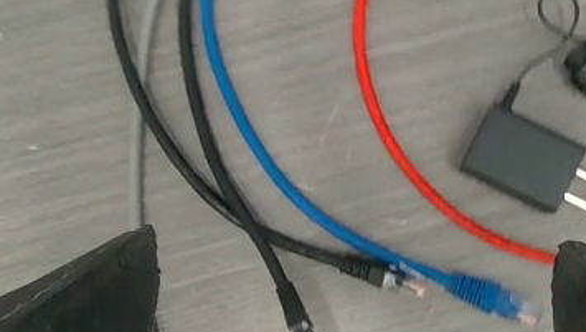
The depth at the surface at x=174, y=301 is 36 cm.
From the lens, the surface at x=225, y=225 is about 36 cm away.
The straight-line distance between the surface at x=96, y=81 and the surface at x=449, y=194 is 19 cm.
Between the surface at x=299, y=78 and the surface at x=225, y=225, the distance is 8 cm.
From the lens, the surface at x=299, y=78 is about 37 cm away.
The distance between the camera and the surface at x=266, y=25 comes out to 37 cm.
